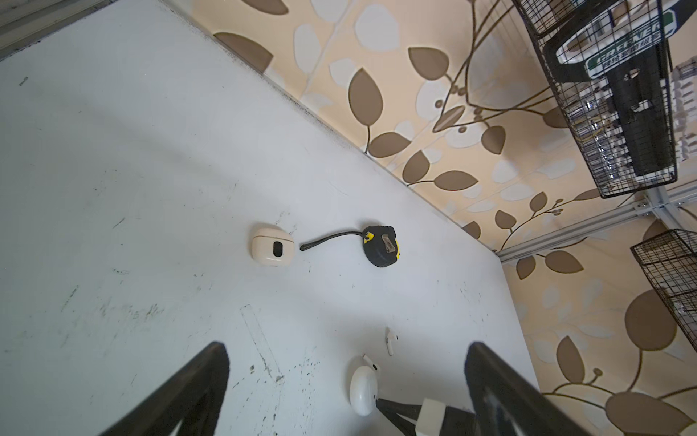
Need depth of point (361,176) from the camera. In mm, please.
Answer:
roughly 530 mm
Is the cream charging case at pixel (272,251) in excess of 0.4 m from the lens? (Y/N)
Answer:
N
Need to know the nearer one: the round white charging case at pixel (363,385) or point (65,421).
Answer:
point (65,421)
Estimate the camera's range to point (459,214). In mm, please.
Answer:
roughly 773 mm
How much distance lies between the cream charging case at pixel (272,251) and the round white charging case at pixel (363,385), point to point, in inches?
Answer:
roughly 7.8 in
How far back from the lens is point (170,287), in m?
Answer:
roughly 0.239 m
